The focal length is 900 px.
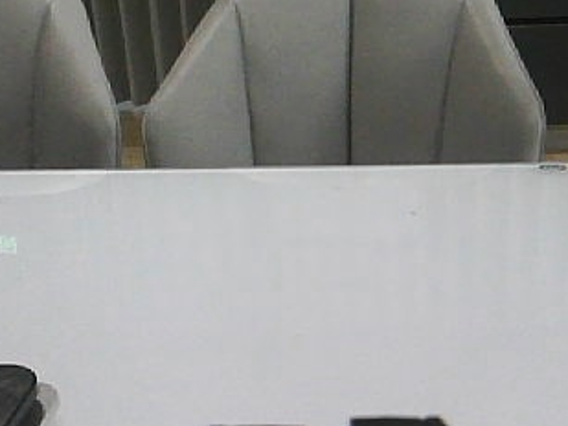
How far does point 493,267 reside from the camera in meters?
0.65

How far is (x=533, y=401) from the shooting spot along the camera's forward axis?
484 mm

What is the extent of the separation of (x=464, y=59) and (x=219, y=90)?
0.30 m

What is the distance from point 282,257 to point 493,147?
449 mm

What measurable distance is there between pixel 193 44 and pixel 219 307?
1.978 ft

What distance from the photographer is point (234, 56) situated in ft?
3.79

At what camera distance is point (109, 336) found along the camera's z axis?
0.58 meters

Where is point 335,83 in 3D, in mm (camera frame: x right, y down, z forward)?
(67, -167, 1172)

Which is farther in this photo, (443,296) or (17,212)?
(17,212)

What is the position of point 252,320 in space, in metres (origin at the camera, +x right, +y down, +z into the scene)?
(-0.020, 0.071, 0.591)

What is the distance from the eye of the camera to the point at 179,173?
0.90m

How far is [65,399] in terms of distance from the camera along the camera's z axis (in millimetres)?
507

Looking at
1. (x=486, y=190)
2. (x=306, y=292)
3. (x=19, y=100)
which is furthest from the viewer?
(x=19, y=100)

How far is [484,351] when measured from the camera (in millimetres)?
538

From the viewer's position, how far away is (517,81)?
102.7 cm

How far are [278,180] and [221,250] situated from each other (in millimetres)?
170

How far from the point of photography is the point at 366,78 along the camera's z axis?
45.71 inches

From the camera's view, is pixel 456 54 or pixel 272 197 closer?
pixel 272 197

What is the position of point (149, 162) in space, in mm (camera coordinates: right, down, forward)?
(-164, -61, 1111)

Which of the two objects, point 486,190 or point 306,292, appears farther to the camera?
point 486,190

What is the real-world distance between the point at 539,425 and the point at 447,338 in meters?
0.10

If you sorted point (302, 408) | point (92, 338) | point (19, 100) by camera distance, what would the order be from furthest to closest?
1. point (19, 100)
2. point (92, 338)
3. point (302, 408)

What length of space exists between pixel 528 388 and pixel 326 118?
71.7 centimetres
